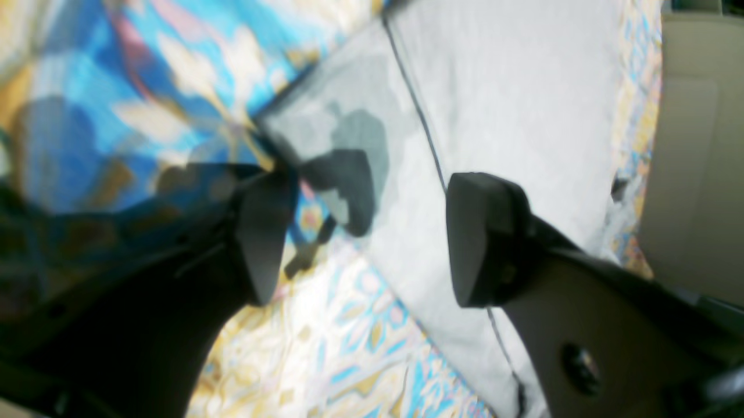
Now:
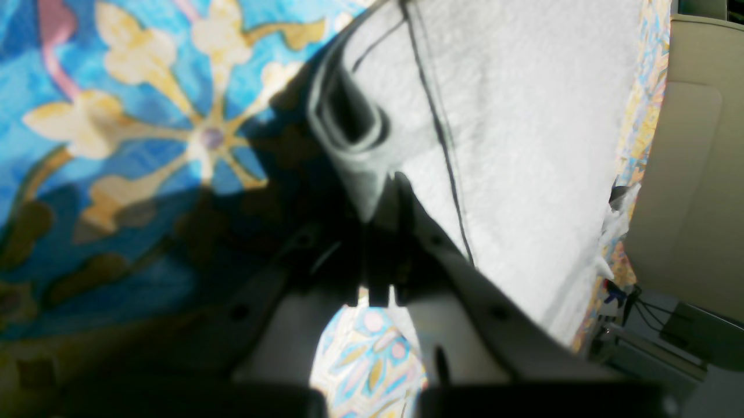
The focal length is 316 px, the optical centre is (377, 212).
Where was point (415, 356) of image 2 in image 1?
[414, 322]
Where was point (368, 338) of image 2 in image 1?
[366, 298]
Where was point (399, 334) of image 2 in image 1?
[395, 298]
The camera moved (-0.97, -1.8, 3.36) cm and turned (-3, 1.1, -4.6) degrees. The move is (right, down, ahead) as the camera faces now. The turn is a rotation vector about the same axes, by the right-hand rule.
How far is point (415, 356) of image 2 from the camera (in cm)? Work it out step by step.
Match in image 1: (414, 322)
Lens distortion: small
Corrected for the turn = (414, 322) rotated by (3, -1.1, 4.6) degrees = (399, 306)
Parallax in y = 306 - 356 = -50 px
Pixels from centre = 306 - 212 = 94 px
Depth = (focal length * move down - pixels from centre * move ahead) / parallax = (316 * (-1.8) - 94 * 3.36) / (-50) = (-568.8 - 315.84) / (-50) = -884.64 / (-50) = 17.7 cm
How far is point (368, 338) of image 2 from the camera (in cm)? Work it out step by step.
Match in image 1: (366, 298)
Lens distortion: small
Corrected for the turn = (366, 298) rotated by (3, -1.1, 4.6) degrees = (354, 279)
Parallax in y = 279 - 338 = -59 px
Pixels from centre = 279 - 212 = 67 px
Depth = (focal length * move down - pixels from centre * move ahead) / parallax = (316 * (-1.8) - 67 * 3.36) / (-59) = (-568.8 - 225.12) / (-59) = -793.92 / (-59) = 13.5 cm
